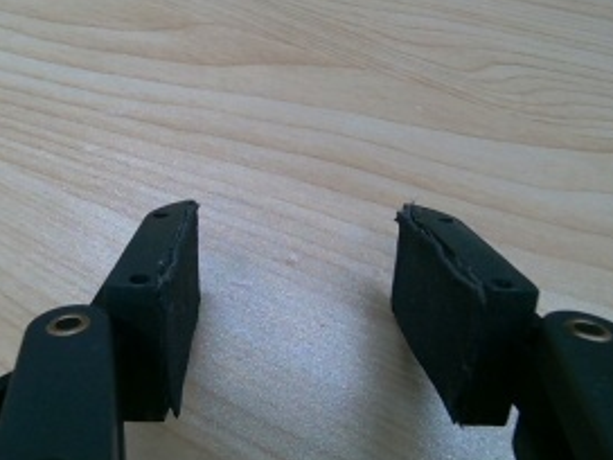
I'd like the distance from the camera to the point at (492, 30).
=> 18 cm
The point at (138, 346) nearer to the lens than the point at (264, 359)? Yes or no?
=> Yes
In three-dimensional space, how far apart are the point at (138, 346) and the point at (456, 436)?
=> 6 cm
